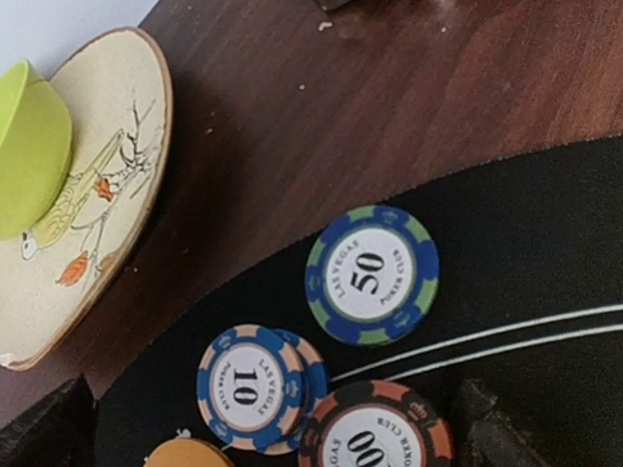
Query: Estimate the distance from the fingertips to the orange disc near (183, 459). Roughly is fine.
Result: 6 cm
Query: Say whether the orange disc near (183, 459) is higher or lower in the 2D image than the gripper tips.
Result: lower
